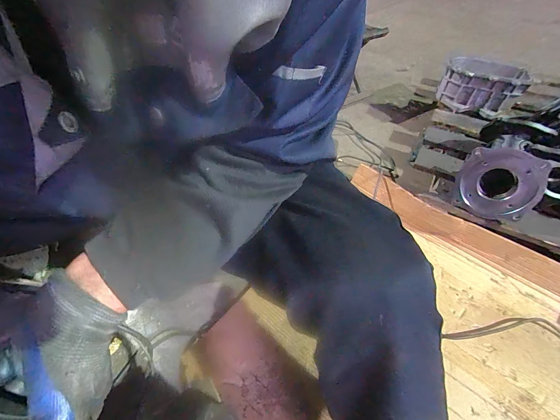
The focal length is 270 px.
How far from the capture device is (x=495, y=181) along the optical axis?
64.0 cm

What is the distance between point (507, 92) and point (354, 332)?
1.069 meters

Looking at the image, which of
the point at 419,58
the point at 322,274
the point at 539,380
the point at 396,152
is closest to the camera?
the point at 322,274

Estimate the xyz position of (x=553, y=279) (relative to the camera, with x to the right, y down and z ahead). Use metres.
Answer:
(0.598, 0.152, 0.592)

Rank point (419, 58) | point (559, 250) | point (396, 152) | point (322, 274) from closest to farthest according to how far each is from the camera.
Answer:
point (322, 274), point (559, 250), point (396, 152), point (419, 58)

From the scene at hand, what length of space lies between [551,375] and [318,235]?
608 mm

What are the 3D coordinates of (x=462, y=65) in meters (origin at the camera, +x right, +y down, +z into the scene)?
(0.602, -0.476, 0.896)

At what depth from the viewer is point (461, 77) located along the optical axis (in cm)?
89.5

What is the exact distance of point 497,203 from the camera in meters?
0.613

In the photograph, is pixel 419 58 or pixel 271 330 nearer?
pixel 271 330

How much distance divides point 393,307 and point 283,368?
0.413 m

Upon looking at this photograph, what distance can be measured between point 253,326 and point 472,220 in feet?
1.862

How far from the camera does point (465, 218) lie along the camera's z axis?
656 mm

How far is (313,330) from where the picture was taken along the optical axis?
0.238 meters

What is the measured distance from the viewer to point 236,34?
14.1 centimetres

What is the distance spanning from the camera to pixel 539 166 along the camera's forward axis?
575 mm

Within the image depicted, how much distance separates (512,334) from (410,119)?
0.902 meters

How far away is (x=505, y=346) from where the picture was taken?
1.789 ft

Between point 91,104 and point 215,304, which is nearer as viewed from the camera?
point 91,104

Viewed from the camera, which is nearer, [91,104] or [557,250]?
[91,104]

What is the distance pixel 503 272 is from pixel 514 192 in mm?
198

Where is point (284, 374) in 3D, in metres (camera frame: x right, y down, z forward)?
(0.008, 0.318, 0.524)

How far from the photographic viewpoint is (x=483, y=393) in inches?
19.02
